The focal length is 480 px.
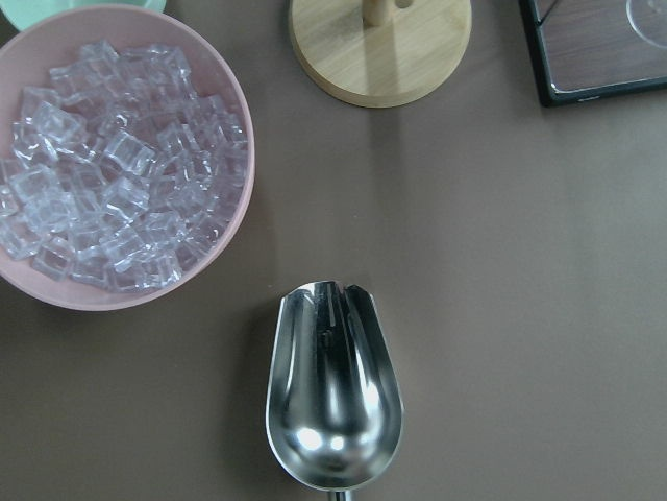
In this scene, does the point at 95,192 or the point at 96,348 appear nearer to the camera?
the point at 95,192

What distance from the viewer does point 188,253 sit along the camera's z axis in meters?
0.328

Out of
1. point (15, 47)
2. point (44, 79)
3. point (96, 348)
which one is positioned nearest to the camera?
point (15, 47)

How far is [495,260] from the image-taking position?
38.4 cm

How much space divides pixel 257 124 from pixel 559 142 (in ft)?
0.810

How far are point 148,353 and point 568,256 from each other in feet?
1.134

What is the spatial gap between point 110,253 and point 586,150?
1.217 feet

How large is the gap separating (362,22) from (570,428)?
362 millimetres

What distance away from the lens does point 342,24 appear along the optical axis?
39.8 cm

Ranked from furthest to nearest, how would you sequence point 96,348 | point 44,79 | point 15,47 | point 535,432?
point 96,348 > point 535,432 > point 44,79 > point 15,47

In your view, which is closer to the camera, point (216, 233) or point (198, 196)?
point (216, 233)

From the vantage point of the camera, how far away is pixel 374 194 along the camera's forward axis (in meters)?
0.394

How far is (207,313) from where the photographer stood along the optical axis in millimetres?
392

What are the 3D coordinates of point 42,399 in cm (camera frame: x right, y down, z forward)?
(-24.0, 12.3, 39.3)

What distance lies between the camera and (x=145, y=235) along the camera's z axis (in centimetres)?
33.9

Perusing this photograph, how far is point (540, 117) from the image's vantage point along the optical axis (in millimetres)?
392

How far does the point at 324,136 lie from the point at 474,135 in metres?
0.123

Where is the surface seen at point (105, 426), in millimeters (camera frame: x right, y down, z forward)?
(-185, 143, 389)

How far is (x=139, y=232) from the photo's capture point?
34.0 centimetres

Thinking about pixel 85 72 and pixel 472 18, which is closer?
pixel 85 72

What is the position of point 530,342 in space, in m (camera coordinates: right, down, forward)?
(0.153, 0.073, 0.377)

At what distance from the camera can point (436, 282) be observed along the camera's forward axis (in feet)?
1.263

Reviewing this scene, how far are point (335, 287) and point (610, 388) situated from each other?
226 millimetres
